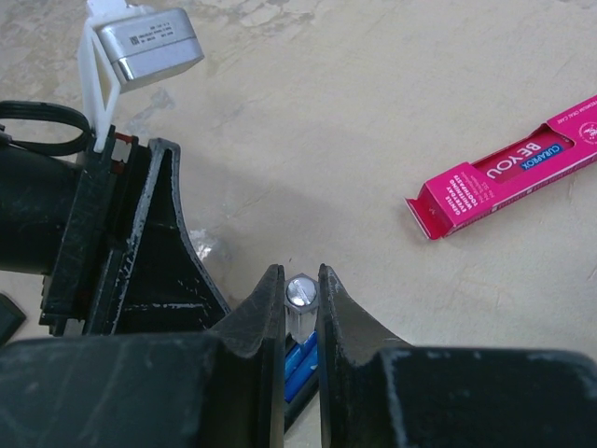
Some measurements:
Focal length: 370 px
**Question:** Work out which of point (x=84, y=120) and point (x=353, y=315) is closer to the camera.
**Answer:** point (x=353, y=315)

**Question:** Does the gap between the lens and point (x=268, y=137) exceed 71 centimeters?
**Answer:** No.

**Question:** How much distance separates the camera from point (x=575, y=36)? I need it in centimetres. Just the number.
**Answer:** 31.5

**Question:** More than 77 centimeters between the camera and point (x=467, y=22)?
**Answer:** No.

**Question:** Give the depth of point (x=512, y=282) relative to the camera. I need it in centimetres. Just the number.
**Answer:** 25.2

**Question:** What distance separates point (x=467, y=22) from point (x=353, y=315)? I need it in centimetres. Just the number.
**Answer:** 35.4

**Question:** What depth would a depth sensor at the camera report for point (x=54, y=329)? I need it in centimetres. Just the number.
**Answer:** 15.3

